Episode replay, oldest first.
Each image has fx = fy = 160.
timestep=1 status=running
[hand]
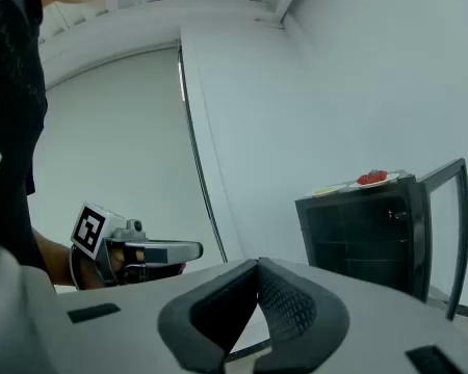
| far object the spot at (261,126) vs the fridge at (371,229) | The spot at (261,126) |
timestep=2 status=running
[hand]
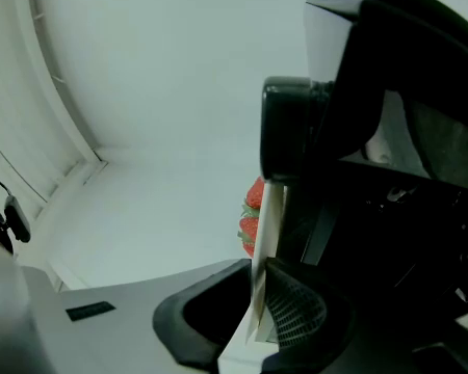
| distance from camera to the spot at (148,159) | 45.2 in |
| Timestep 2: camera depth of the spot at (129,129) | 38.7 in |
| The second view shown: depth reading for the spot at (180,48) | 20.3 in |
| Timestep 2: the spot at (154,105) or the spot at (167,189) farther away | The spot at (167,189) |
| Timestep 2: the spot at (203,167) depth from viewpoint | 40.3 in |
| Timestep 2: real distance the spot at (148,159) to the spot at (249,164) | 31.4 in |
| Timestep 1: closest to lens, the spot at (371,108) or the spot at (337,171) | The spot at (371,108) |
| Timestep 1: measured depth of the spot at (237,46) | 40.6 in |
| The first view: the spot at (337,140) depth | 38.7 in |
